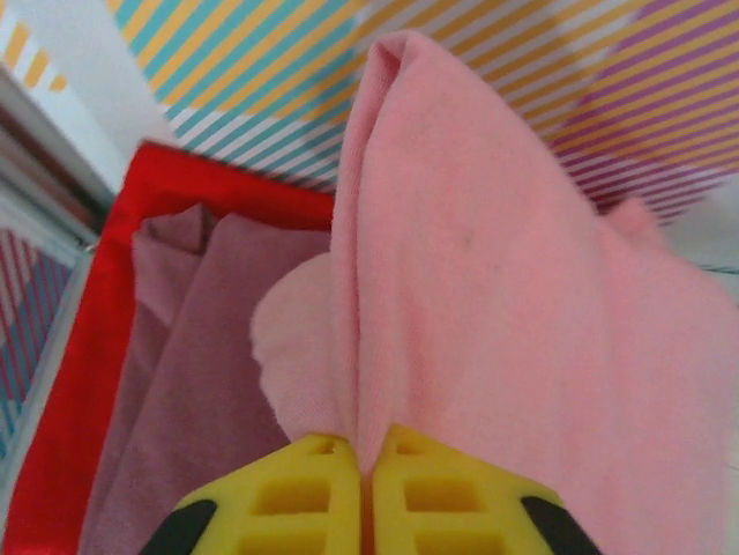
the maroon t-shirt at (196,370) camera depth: 8.0 inches
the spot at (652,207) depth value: 9.2 inches
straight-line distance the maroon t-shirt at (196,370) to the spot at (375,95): 6.0 inches
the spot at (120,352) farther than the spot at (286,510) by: 5.5 inches
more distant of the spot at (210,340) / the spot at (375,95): The spot at (210,340)
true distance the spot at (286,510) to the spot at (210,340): 5.8 inches
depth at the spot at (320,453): 3.0 inches
